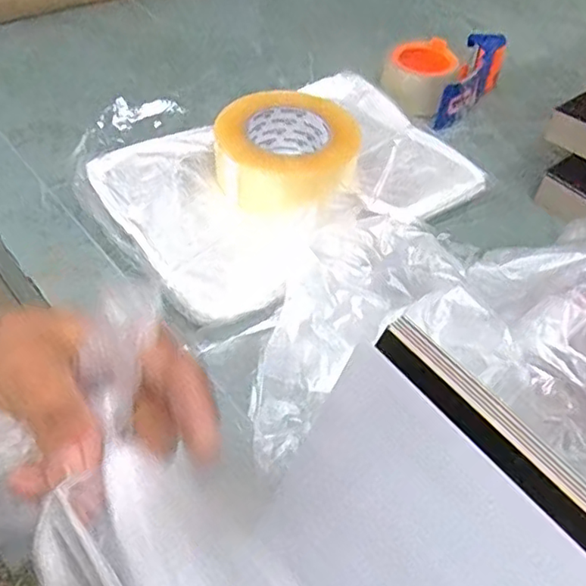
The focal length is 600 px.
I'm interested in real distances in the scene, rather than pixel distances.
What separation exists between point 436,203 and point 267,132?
0.594 ft

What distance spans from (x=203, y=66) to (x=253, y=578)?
65.2 centimetres

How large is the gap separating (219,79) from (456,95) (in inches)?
11.31

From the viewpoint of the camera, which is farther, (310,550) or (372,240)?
(372,240)

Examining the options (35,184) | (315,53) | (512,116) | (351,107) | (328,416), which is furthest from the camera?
(315,53)

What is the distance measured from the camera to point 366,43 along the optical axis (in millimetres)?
867

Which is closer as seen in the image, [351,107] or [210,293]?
[210,293]

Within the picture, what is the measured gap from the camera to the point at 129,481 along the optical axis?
0.617 ft

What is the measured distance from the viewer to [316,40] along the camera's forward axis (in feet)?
2.78

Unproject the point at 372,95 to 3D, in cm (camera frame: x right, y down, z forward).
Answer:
(9.2, -22.7, 68.9)

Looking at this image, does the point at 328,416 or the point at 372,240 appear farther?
the point at 372,240

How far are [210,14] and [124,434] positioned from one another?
0.80m

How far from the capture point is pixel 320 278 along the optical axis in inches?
18.50

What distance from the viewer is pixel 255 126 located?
58.4 centimetres

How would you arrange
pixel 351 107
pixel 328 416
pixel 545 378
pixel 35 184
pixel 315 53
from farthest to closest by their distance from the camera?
pixel 315 53 → pixel 351 107 → pixel 35 184 → pixel 545 378 → pixel 328 416

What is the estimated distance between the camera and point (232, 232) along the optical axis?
20.44 inches

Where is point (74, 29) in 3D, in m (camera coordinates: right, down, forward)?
(-0.296, -0.357, 0.811)

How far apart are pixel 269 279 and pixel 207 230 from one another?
0.08 metres

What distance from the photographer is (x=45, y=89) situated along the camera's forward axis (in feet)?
2.28

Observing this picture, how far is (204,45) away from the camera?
2.581 ft

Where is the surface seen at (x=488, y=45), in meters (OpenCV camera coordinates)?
(0.246, -0.310, 0.752)

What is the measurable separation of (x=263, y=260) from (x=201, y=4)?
0.57 m

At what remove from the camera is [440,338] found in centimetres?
38.1
